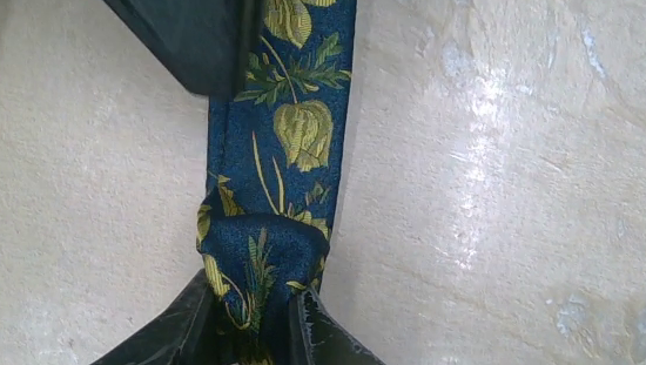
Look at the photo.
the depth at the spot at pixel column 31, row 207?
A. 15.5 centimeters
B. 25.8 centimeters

A. 15.5 centimeters

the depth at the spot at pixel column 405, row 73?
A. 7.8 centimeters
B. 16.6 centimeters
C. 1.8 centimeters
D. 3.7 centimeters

B. 16.6 centimeters

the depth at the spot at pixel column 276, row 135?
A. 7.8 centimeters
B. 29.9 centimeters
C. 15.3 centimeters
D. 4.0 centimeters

C. 15.3 centimeters

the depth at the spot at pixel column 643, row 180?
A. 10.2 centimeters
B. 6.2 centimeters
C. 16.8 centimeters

C. 16.8 centimeters

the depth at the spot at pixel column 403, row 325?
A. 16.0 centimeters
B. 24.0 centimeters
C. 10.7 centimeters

A. 16.0 centimeters

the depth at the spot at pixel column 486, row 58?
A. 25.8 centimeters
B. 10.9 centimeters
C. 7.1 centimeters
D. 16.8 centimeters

D. 16.8 centimeters

